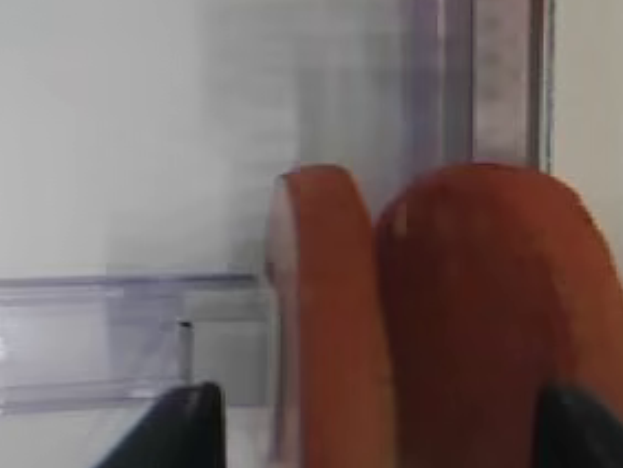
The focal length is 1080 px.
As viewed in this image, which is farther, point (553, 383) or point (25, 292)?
point (25, 292)

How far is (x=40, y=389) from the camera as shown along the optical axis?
0.950 feet

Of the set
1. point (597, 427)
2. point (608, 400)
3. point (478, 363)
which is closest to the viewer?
point (597, 427)

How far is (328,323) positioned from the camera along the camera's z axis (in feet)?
0.658

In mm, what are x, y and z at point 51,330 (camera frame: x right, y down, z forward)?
(-67, 25, 288)

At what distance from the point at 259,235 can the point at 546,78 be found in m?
0.091

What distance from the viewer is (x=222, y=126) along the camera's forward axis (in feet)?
0.952

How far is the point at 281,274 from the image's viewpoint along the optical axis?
0.226 m

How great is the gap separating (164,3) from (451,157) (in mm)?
88

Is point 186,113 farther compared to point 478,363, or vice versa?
point 186,113

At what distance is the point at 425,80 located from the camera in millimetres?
296

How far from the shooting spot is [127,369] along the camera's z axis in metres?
0.293

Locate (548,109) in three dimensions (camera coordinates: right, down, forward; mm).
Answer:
(67, -35, 299)

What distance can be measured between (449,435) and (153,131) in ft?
0.364

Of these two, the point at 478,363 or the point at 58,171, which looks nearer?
the point at 478,363

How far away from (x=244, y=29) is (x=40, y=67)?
0.174 ft

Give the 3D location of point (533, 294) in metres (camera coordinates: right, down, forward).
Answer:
(0.045, 0.012, 0.217)

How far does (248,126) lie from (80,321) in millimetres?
67

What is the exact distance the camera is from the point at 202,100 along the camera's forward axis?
0.947ft

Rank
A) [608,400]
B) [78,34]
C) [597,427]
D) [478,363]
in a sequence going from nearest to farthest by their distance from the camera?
[597,427] < [608,400] < [478,363] < [78,34]

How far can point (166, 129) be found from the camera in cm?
28.8

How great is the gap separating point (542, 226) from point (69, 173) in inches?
5.10

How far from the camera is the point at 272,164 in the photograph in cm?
29.3
